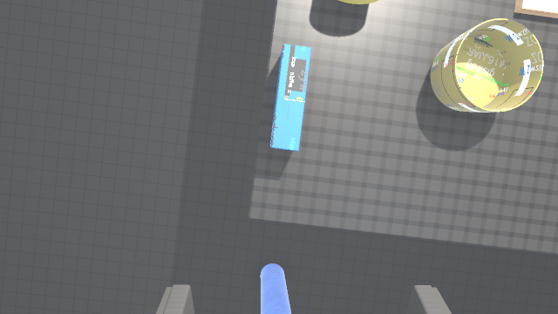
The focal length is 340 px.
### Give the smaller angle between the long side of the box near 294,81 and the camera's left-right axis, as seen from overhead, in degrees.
83°

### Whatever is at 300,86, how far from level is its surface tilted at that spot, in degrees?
0°

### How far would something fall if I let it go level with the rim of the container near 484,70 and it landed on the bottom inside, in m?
0.048 m

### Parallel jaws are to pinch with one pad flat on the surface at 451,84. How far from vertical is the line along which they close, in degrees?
87°

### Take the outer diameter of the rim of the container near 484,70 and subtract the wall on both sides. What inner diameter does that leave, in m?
0.085 m

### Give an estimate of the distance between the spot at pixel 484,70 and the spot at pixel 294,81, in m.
0.217 m

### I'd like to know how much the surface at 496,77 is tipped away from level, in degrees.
0°

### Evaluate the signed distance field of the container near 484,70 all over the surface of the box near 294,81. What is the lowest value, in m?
0.136 m

